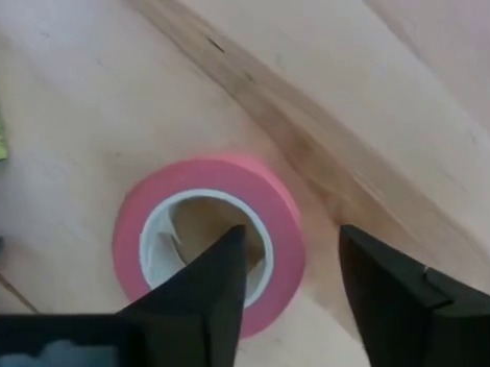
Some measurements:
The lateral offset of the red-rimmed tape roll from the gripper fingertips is 0.9 in to the left.
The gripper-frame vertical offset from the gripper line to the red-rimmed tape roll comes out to 0.9 in up.
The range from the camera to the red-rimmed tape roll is 3.9 in.
